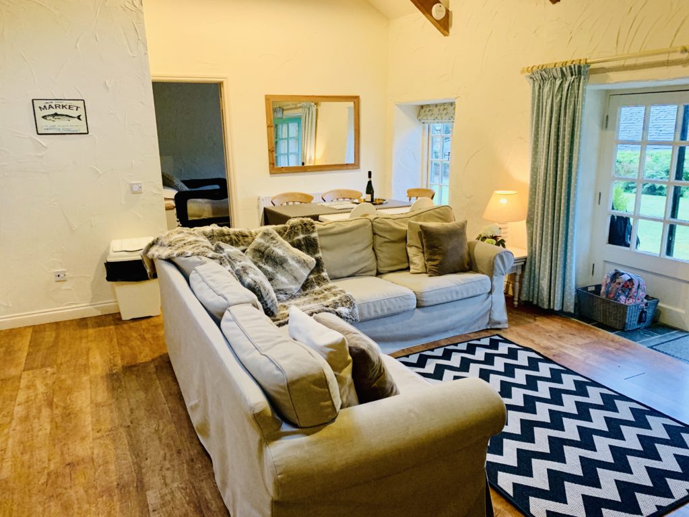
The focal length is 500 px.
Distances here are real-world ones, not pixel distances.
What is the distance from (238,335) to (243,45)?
4.56 m

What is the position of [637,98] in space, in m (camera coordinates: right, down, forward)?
(2.23, -1.22, 3.79)

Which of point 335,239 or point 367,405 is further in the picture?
point 335,239

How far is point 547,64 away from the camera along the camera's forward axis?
4007 mm

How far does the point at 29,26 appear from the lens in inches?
146

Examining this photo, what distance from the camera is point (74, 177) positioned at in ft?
13.3

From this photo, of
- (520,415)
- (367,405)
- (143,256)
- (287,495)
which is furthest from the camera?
(143,256)

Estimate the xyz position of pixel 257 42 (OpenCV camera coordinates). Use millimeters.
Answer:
(-967, -2410, 5551)

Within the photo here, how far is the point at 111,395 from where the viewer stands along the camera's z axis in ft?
9.84

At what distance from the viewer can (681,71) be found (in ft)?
10.5

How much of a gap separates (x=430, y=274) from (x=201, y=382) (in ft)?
6.43

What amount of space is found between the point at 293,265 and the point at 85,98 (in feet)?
7.52

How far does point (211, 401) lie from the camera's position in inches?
81.9

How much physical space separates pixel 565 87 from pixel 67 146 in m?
3.94

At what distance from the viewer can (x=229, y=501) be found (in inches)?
77.4

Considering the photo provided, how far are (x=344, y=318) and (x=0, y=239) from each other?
2865 mm

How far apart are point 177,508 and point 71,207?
2.92 m

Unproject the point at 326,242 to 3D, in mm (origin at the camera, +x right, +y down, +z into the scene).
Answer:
(-131, -119, 3586)

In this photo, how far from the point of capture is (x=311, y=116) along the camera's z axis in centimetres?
607

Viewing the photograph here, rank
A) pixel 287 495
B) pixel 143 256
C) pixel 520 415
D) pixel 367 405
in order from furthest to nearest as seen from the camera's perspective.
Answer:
pixel 143 256, pixel 520 415, pixel 367 405, pixel 287 495

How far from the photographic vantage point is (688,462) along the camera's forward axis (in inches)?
91.7

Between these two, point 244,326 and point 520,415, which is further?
point 520,415

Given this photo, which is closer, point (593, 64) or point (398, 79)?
point (593, 64)
